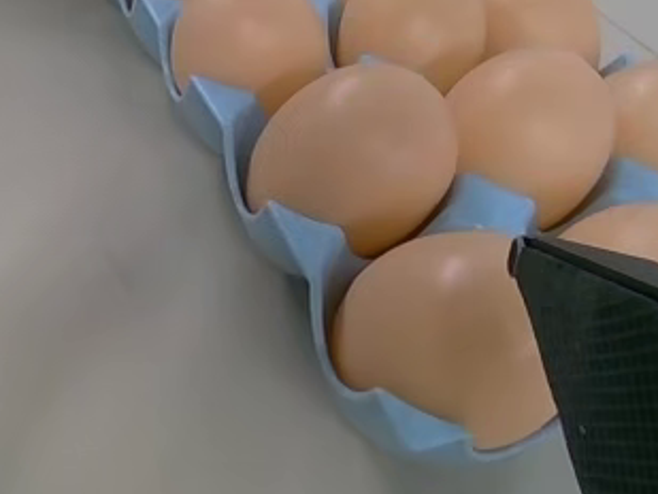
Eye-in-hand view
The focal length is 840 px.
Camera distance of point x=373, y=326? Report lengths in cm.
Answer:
15.7 cm
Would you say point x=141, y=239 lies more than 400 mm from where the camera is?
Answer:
nope
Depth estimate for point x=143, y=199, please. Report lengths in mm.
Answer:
220 mm
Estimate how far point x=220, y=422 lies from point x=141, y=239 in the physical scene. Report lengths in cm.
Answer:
5.6 cm
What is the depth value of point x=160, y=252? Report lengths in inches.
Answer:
8.2 in
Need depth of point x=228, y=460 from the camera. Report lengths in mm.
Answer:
169 mm
